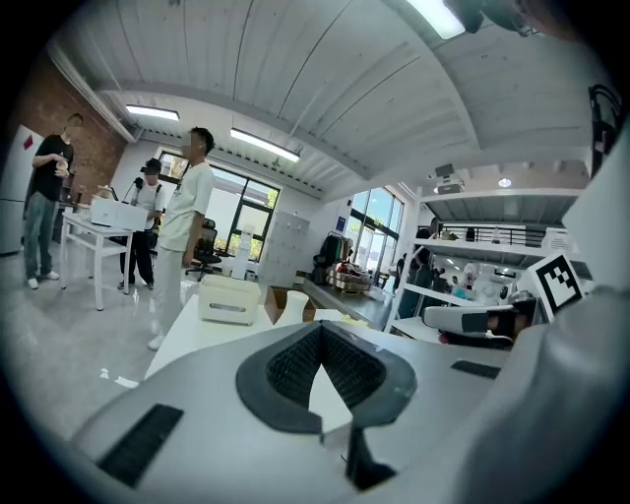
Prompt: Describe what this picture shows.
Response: A wide, round-edged view from a gripper shows a bright workshop-like room with a few people standing around a white table on the left, large windows at the back and metal shelves on the right.

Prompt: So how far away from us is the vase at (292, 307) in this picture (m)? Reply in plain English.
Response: Close to 0.4 m.

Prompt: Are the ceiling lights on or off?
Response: The ceiling lights are on.

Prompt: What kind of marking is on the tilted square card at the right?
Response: It has a black and white blocky pattern, like a printed square code marker.

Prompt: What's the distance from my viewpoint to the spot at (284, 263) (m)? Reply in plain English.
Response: Looks like 3.6 m.

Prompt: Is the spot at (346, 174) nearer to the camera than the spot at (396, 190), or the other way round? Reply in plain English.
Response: I'd say the spot at (346, 174).

